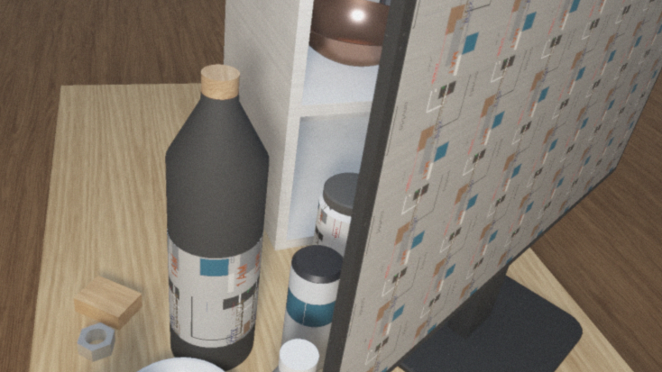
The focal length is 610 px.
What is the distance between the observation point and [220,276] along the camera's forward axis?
0.547m

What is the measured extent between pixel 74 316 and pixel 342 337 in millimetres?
388

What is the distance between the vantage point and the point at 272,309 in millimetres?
703

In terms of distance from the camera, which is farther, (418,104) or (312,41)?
(312,41)

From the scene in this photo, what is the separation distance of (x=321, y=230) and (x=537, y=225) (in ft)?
0.776

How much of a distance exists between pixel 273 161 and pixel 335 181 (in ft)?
0.283

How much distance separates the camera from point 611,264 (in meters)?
2.037

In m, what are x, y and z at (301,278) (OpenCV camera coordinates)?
(-0.027, 0.085, 0.565)

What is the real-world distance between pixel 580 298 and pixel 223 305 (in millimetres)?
1584

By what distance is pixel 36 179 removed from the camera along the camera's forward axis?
79.38 inches

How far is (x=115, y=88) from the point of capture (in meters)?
1.088

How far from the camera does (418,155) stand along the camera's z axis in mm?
350

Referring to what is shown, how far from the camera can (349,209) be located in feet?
2.216

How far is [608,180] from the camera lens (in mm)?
2490

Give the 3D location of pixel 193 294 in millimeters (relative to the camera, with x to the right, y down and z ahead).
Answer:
(-125, 99, 559)

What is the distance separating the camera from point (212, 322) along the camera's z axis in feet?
1.896

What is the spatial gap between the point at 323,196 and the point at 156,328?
9.09 inches

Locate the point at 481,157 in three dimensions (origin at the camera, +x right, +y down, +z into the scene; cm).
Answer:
(10.5, -2.0, 42.7)

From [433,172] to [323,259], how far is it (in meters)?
0.229
